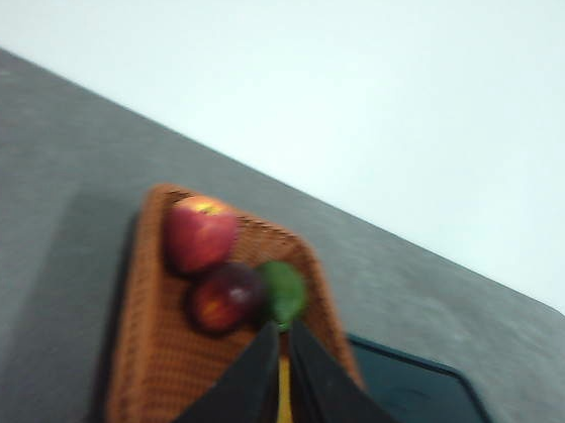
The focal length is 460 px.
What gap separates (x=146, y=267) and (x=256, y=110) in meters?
0.46

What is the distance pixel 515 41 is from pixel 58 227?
723 mm

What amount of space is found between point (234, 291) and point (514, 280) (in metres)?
0.88

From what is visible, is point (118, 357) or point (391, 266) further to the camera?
point (391, 266)

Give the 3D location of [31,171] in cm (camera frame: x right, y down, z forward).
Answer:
(-25.2, -4.1, 46.6)

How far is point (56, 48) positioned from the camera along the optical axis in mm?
658

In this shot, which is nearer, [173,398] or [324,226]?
[173,398]

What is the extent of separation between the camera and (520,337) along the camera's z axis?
0.83m

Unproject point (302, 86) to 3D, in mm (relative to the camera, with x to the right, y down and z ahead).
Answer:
(32, -199, 736)

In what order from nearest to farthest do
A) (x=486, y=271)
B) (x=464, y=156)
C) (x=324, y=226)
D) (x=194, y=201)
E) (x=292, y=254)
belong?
(x=194, y=201)
(x=292, y=254)
(x=324, y=226)
(x=464, y=156)
(x=486, y=271)

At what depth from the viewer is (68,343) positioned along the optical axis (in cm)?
32.6

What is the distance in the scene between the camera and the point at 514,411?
0.60m

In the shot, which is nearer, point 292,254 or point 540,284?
point 292,254

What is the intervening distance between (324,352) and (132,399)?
18.6 cm

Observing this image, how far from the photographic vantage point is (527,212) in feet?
3.08

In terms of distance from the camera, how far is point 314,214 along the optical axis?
780 mm

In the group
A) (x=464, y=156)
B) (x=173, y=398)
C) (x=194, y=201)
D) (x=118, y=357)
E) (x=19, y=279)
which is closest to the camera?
(x=118, y=357)

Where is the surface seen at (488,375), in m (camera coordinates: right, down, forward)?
(0.290, 0.231, 0.643)

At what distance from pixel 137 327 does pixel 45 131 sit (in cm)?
35.1

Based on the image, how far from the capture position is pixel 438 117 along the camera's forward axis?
799 millimetres

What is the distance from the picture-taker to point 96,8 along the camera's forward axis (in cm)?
63.7

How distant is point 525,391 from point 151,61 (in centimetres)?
72.9

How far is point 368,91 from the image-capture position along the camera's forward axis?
2.479 ft
